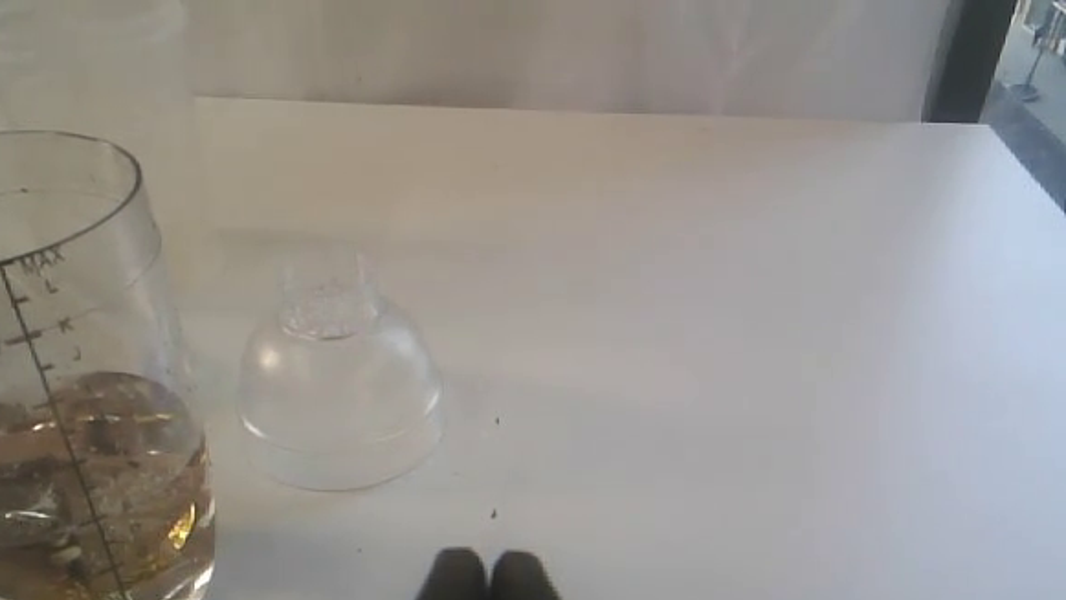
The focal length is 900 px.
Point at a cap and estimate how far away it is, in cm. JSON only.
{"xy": [342, 375], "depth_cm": 34.7}
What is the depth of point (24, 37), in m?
0.389
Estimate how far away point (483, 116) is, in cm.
72.2
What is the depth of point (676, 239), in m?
0.542
